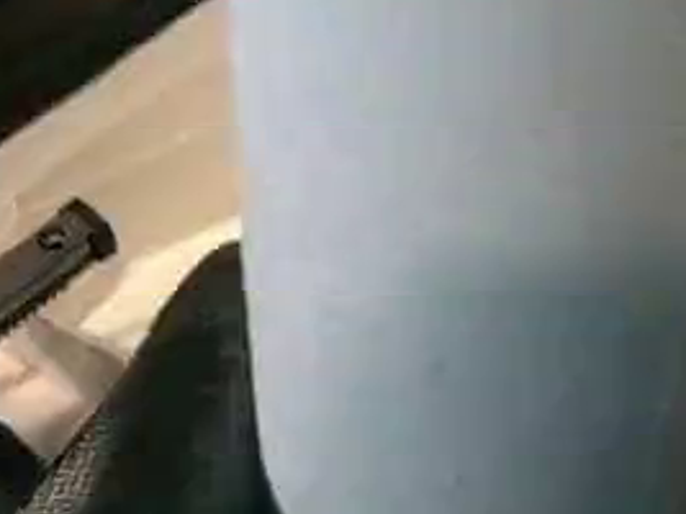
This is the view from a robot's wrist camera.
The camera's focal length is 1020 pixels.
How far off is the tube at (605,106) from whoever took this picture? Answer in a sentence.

That's 4.8 cm.

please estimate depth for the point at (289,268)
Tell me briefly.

6.0 cm, roughly.

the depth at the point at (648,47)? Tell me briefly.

Roughly 4.6 cm from the viewpoint.

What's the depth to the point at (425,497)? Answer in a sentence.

That's 6.2 cm.

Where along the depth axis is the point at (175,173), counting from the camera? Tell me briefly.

Looks like 36.5 cm.

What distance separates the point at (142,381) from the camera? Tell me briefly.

Maybe 7.8 cm.

